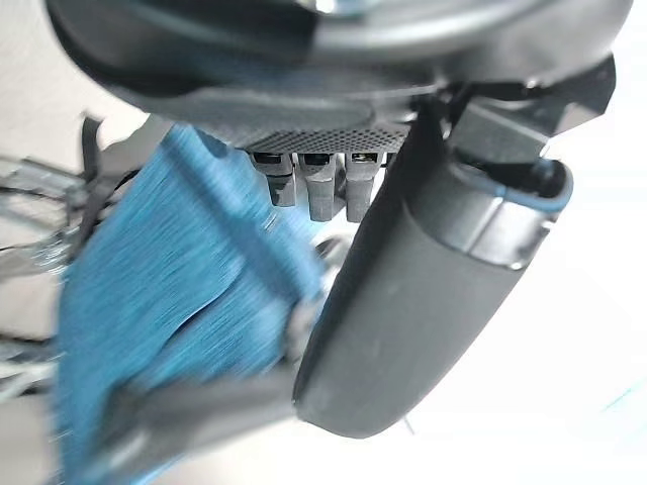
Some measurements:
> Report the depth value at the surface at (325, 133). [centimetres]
about 7.5 centimeters
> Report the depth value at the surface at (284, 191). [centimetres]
about 15.2 centimeters
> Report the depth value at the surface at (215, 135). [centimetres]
about 7.0 centimeters
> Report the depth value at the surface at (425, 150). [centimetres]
about 5.4 centimeters
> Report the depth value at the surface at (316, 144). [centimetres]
about 8.5 centimeters
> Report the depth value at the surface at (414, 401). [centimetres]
about 7.9 centimeters
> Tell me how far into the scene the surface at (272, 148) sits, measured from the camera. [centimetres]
about 8.8 centimeters
